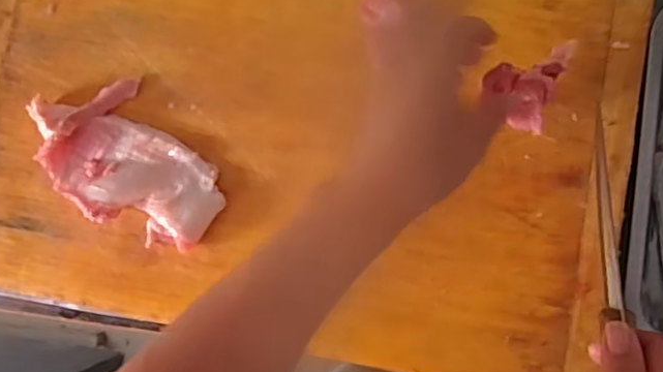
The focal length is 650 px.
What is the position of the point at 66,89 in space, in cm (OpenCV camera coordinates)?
(-23.7, -8.9, 60.3)

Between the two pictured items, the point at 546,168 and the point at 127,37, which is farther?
the point at 127,37

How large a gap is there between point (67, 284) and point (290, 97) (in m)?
0.248

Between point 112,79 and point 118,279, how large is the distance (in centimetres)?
17.7

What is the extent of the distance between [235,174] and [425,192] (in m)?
0.233

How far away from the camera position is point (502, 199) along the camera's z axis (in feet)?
1.712

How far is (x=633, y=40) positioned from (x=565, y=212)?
150mm

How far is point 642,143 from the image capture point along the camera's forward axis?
0.505 meters

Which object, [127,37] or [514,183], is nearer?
[514,183]

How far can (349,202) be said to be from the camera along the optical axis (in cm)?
36.6

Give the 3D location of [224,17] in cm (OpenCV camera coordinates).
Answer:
(-9.3, -15.0, 57.5)

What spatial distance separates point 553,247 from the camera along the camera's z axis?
1.675ft

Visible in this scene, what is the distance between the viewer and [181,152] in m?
0.568

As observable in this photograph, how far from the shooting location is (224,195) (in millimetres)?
560

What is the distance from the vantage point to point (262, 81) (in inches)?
22.37

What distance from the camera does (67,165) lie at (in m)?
0.583

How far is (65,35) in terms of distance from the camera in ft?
1.984

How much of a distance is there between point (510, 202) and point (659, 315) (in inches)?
6.09

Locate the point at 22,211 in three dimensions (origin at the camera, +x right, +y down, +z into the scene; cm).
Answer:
(-26.9, 2.0, 59.6)

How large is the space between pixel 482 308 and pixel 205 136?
0.896 ft
